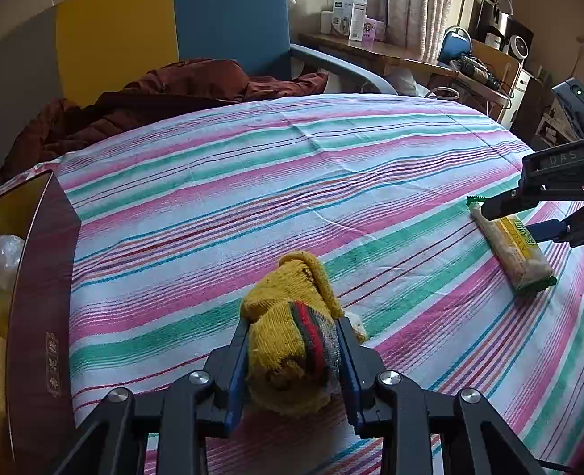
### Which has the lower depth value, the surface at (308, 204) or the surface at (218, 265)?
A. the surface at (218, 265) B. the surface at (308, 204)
A

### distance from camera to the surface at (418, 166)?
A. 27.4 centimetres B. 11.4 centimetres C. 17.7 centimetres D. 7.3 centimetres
A

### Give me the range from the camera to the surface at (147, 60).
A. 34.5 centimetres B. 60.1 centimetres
B

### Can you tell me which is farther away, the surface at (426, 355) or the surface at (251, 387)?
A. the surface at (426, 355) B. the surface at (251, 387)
A

